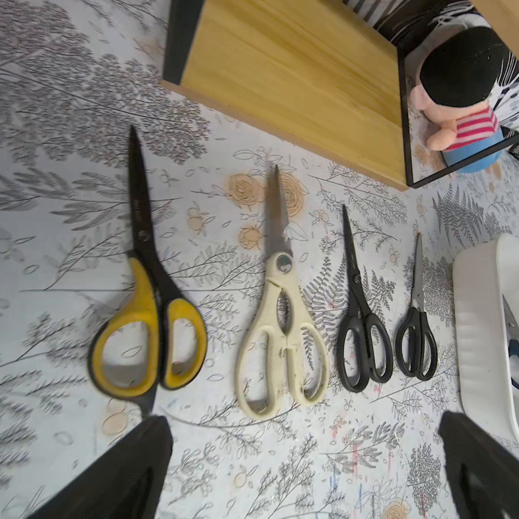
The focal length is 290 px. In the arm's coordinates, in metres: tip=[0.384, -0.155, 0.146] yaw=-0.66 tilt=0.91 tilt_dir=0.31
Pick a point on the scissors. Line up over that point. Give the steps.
Scissors: at (284, 347)
Going straight down, the gripper lands at: (191, 382)
Gap right in the image ≈ 0.070 m
Gap up in the image ≈ 0.019 m
Image right, in the arm's axes = (cos(yaw), sin(yaw)) = (cos(-0.66), sin(-0.66)) = (0.790, -0.613)
Image up, in the arm's axes = (-sin(yaw), cos(yaw)) = (0.613, 0.790)
Move = gap right · image right + gap up · image up = 0.070 · (0.790, -0.613) + 0.019 · (0.613, 0.790) = (0.067, -0.028) m
Target = tip + move = (0.384, -0.155) + (0.067, -0.028) = (0.451, -0.183) m
Length of the move = √(0.067² + (-0.028)²) = 0.073 m
Already lined up (within 0.02 m)? 0.073 ≥ 0.02, so no
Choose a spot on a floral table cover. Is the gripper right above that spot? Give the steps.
Floral table cover: at (19, 85)
Going straight down, the gripper lands at: (191, 382)
Gap right in the image ≈ -0.110 m
Gap up in the image ≈ 0.163 m
Image right, in the arm's axes = (cos(yaw), sin(yaw)) = (cos(-0.66), sin(-0.66)) = (0.790, -0.613)
Image up, in the arm's axes = (-sin(yaw), cos(yaw)) = (0.613, 0.790)
Move = gap right · image right + gap up · image up = -0.110 · (0.790, -0.613) + 0.163 · (0.613, 0.790) = (0.013, 0.196) m
Target = tip + move = (0.384, -0.155) + (0.013, 0.196) = (0.397, 0.041) m
Length of the move = √(0.013² + 0.196²) = 0.196 m
Lined up (within 0.02 m)? 0.196 ≥ 0.02, so no
